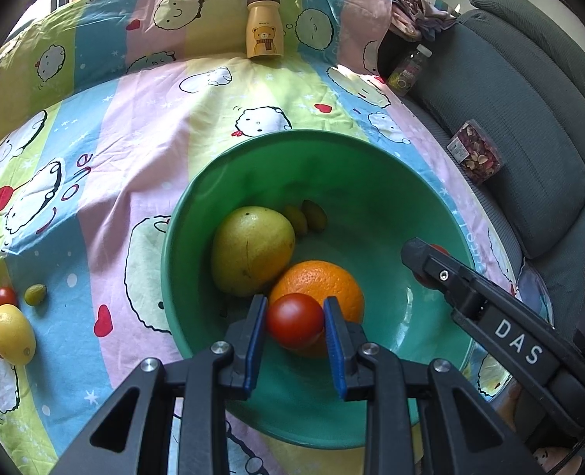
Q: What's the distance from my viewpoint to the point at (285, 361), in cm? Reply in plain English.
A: The distance between the lens and the point at (285, 361) is 15.7 cm.
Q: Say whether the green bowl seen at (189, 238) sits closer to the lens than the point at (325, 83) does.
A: Yes.
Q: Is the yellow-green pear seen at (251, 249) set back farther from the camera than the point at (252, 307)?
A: Yes.
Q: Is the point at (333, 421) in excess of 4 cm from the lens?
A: Yes.
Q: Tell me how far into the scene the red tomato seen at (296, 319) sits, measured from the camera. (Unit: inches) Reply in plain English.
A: The range from the camera to the red tomato seen at (296, 319) is 4.2 in.
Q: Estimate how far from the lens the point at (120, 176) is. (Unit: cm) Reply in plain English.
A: Seen from the camera, the point at (120, 176) lies at a depth of 16.7 cm.
